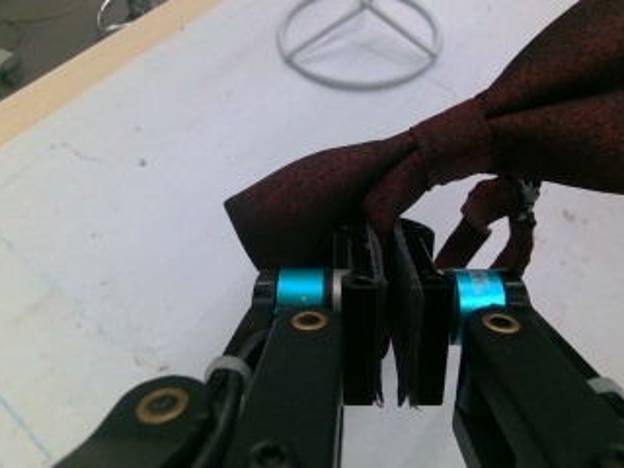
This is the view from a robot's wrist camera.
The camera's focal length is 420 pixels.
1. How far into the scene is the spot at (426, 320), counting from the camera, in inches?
3.1 in.
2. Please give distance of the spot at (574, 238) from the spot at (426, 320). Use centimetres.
22.3 cm.
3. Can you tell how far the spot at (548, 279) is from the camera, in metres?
0.238 m.
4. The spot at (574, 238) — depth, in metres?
0.250 m.
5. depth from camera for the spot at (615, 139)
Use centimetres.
7.9 cm.
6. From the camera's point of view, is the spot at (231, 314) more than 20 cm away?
Yes.
